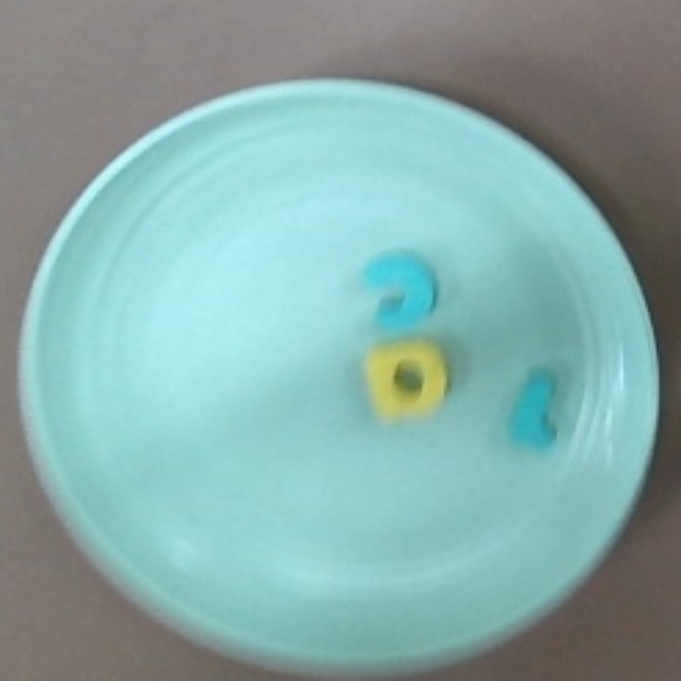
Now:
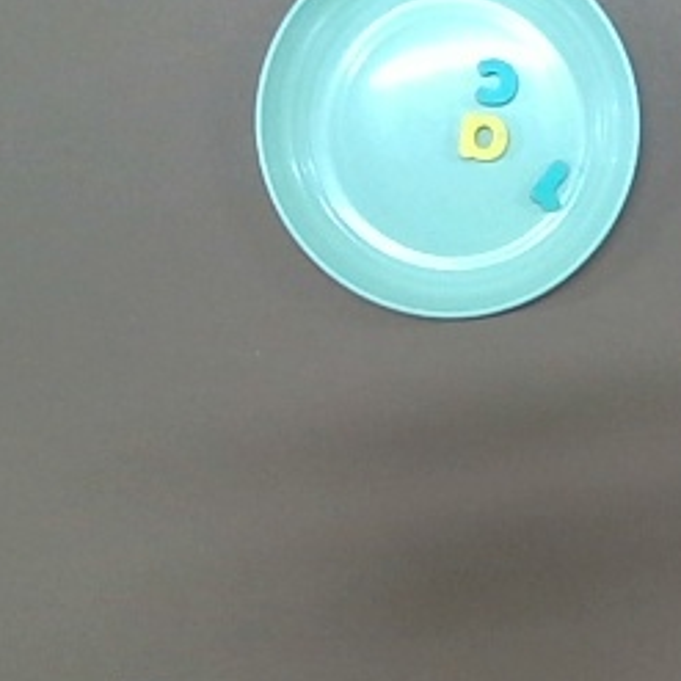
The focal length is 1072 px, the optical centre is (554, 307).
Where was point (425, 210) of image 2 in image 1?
[356, 505]
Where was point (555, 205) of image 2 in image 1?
[554, 434]
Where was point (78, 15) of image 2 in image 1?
out of view
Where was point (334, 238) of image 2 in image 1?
[232, 590]
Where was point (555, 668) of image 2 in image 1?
out of view
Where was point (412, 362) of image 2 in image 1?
out of view
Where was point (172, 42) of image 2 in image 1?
out of view
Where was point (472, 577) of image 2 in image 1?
out of view
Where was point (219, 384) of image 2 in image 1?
out of view
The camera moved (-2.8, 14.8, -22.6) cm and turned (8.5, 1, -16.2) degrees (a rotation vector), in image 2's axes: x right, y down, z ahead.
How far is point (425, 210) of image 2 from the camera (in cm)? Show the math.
In image 1: (356, 505)
Lens distortion: small
With the camera's turn undone = (356, 505) rotated by (-8.5, -1, 16.2) degrees = (257, 605)
Disparity in y = 605 - 210 = 395 px
Pixels from centre = 605 - 307 = 298 px
Depth = (focal length * move down - pixels from centre * move ahead) / disparity = (1072 * 14.8 - 298 * (-22.6)) / 395 = (15865.6 - (-6734.8)) / 395 = 22600.4 / 395 = 57.2 cm
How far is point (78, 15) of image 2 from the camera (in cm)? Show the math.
In image 1: out of view, so can't triangulate
Estimated depth ~ 56.1 cm
